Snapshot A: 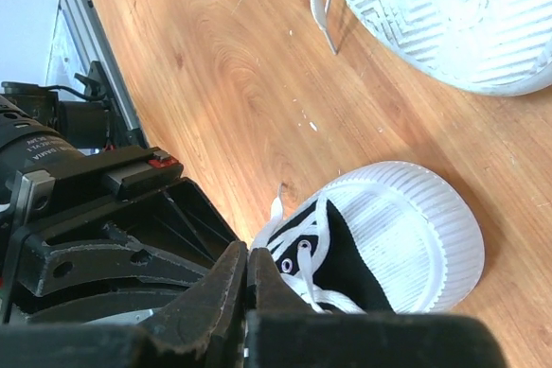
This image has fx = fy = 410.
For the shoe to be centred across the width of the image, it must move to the left.
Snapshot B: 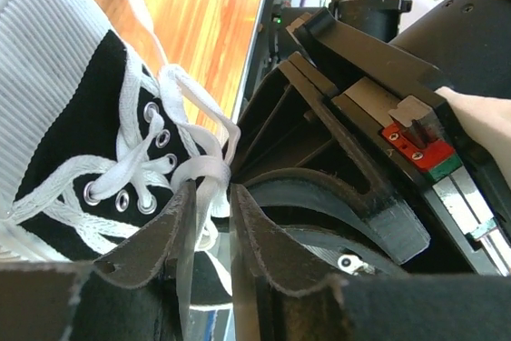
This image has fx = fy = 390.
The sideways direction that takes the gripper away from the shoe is right.
